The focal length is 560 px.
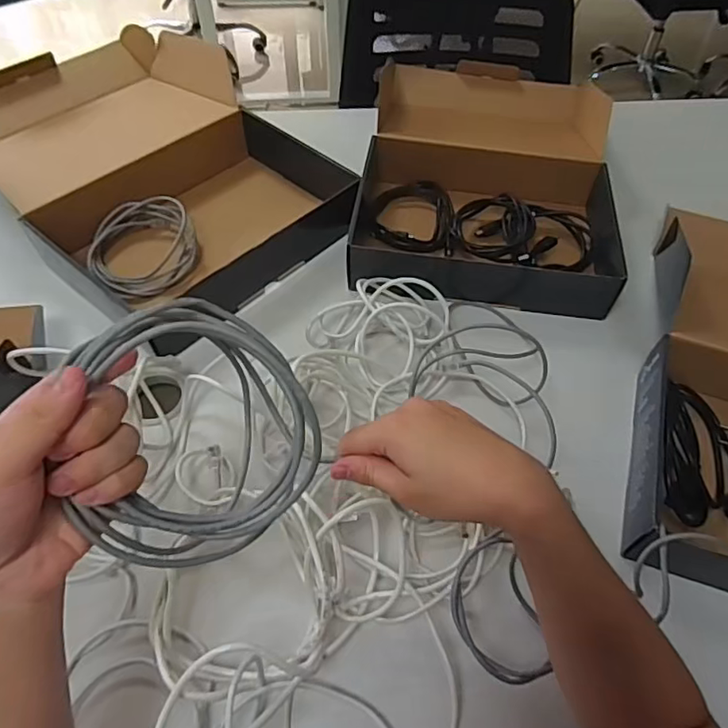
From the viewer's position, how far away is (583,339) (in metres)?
0.744

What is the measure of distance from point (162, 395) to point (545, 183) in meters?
0.608

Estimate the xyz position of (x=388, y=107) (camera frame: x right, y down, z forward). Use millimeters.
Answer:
(43, -430, 927)

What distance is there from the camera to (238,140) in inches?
33.54

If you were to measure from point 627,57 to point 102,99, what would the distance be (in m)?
2.371

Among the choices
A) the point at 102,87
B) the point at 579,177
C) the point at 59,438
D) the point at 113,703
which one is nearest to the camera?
the point at 59,438

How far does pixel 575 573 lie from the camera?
33.9 centimetres

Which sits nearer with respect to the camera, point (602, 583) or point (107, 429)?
point (107, 429)

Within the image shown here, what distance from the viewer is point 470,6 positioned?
3.208ft

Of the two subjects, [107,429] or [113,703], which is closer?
[107,429]

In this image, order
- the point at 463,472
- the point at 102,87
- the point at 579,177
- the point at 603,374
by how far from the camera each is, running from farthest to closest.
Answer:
the point at 102,87 > the point at 579,177 > the point at 603,374 > the point at 463,472

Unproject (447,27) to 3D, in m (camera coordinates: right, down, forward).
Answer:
(0.154, -0.616, 1.002)

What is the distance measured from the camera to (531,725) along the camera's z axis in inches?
17.56

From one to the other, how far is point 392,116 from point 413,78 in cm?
10.7

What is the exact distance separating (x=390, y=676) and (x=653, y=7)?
2.465 meters

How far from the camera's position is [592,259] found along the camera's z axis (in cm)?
76.0

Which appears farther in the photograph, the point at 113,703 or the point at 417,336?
the point at 417,336

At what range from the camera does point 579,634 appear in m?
0.359

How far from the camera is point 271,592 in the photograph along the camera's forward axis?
1.724 ft

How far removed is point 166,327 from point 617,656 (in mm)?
346

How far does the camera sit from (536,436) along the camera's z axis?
0.594m

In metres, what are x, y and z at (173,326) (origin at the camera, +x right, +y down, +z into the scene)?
(-0.099, -0.020, 0.303)

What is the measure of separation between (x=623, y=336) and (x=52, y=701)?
674 millimetres
